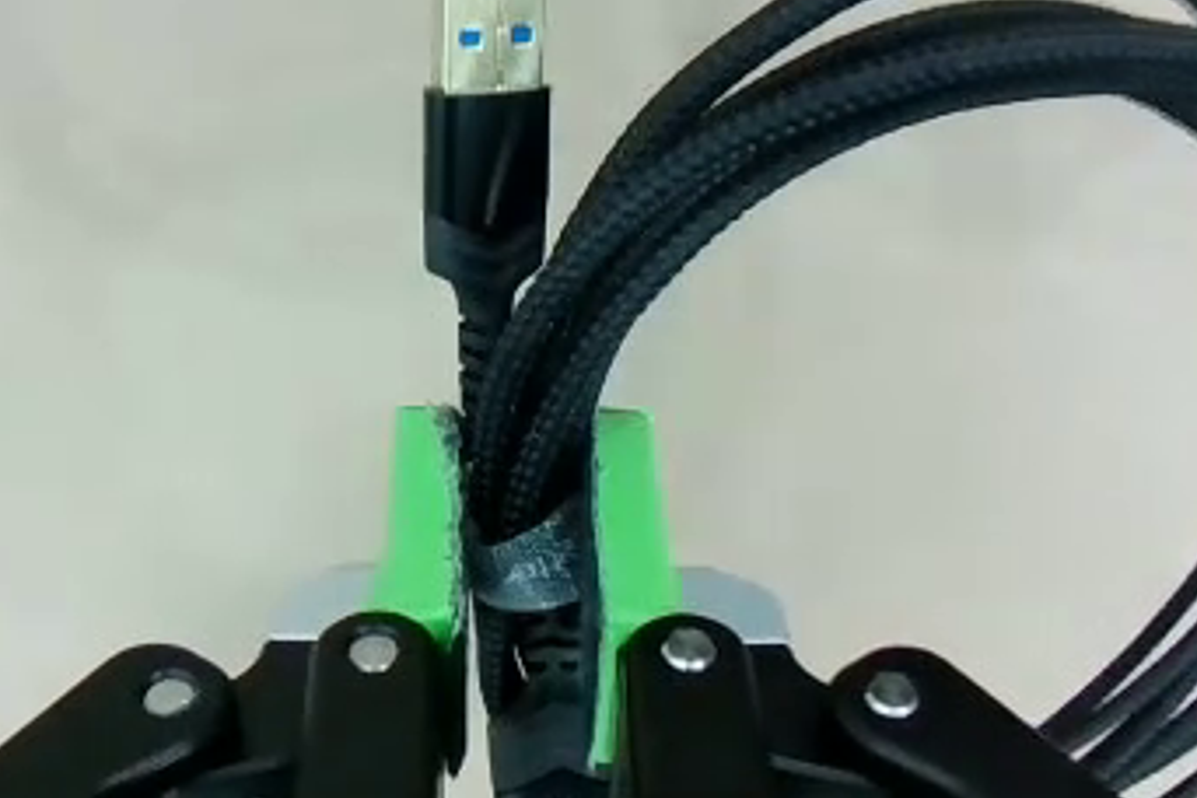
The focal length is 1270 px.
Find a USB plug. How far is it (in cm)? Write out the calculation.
Location: (491, 71)
Endpoints: (425, 194), (544, 194)
Size in pixels = 544 - 425 = 119 px
Real size ≈ 1.3 cm
Depth = focal length · real size / size in pixels = 1270 · 1.3 / 119 = 13.9 cm
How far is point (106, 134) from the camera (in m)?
0.25
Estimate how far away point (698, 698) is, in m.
0.10
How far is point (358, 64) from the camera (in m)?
0.25
